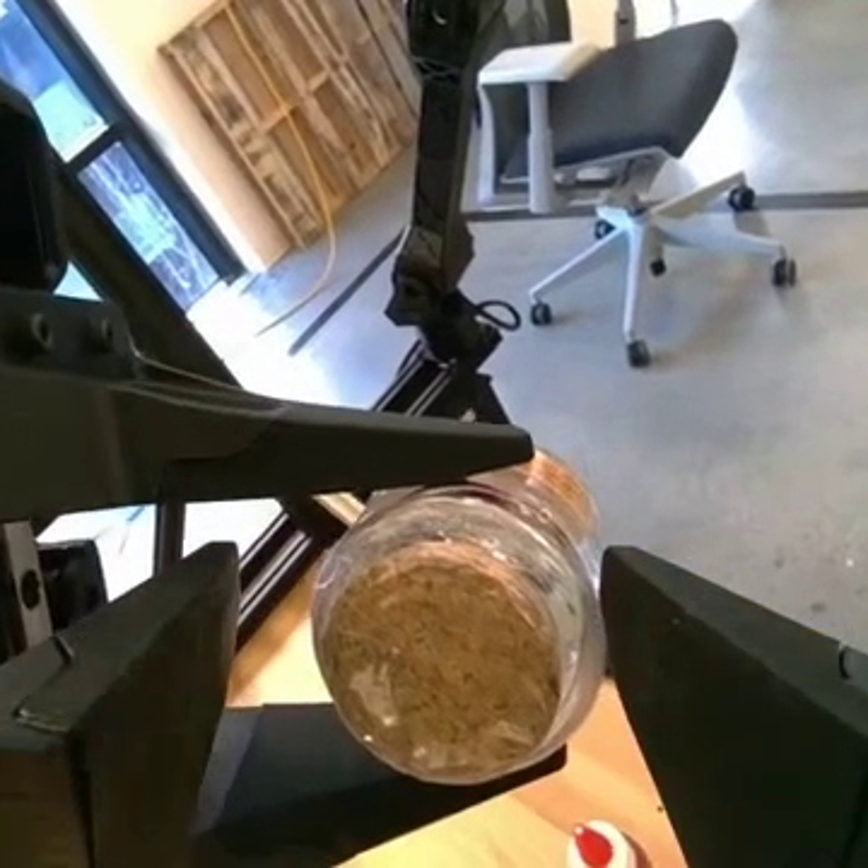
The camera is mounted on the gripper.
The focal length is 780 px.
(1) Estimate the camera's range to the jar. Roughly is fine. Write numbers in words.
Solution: nine centimetres
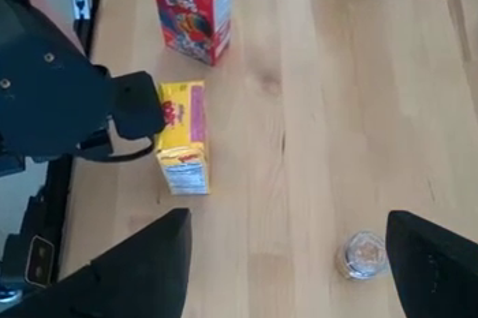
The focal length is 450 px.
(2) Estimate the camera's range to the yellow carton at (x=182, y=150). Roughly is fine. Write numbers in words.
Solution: thirty-seven centimetres
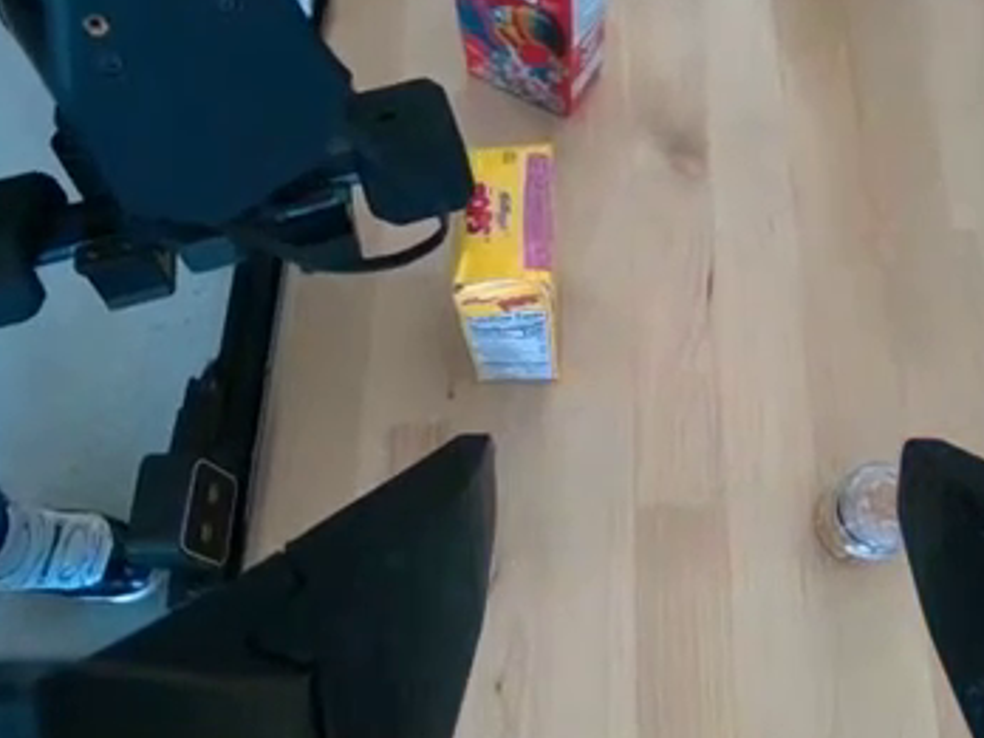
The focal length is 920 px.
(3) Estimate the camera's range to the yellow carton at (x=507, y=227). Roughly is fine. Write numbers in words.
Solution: thirty-eight centimetres
